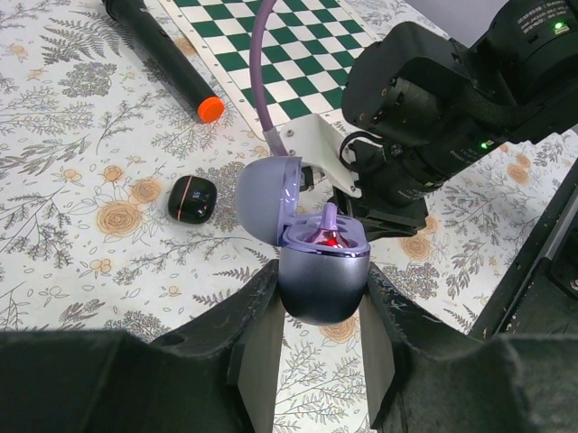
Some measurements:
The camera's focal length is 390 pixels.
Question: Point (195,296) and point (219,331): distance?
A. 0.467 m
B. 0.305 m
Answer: B

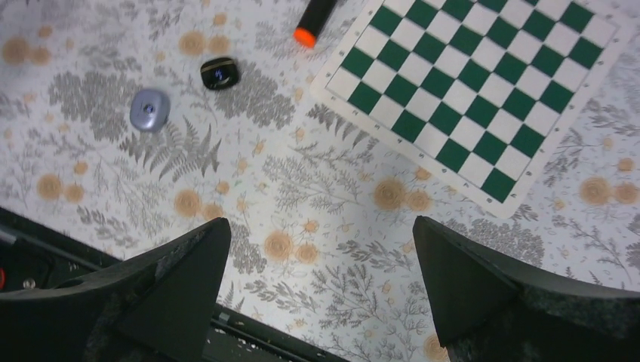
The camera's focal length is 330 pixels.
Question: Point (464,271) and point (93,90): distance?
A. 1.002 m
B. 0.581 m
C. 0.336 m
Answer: B

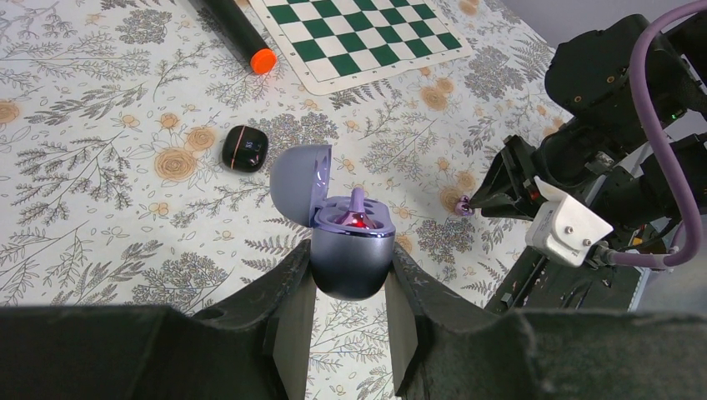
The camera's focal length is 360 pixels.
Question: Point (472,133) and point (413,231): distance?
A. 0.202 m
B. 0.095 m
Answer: A

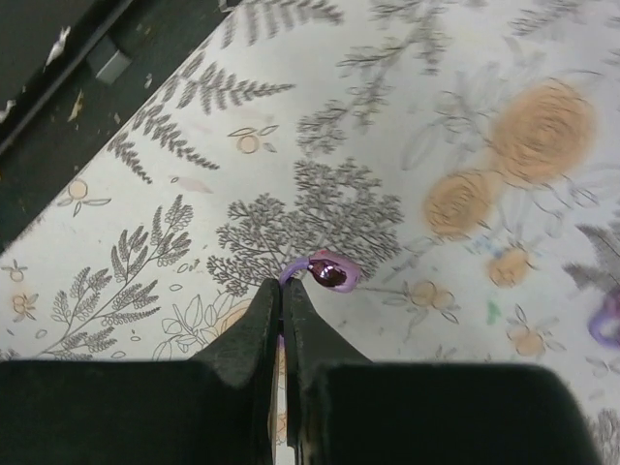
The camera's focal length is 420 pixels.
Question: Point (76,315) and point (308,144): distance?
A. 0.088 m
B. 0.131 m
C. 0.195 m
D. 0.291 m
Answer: B

